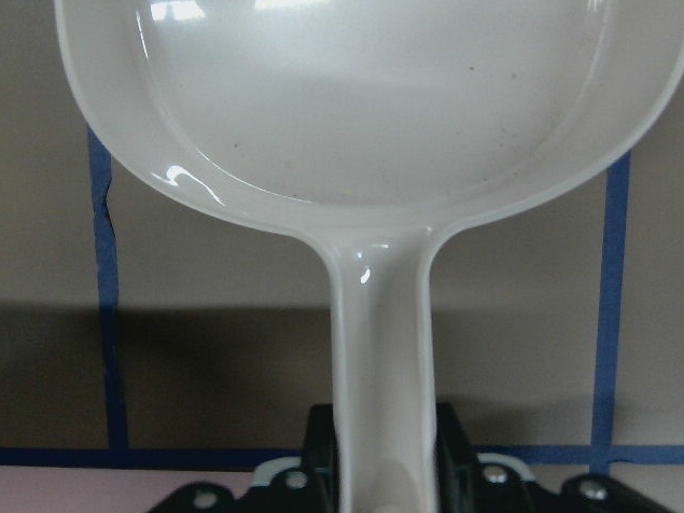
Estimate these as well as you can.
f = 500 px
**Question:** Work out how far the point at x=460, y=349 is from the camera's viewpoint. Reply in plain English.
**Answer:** Maybe 239 millimetres.

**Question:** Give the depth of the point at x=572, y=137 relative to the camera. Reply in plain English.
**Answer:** It's roughly 211 millimetres from the lens.

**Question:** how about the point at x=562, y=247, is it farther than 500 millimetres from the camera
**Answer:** Nope.

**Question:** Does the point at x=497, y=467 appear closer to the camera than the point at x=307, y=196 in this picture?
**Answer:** Yep.

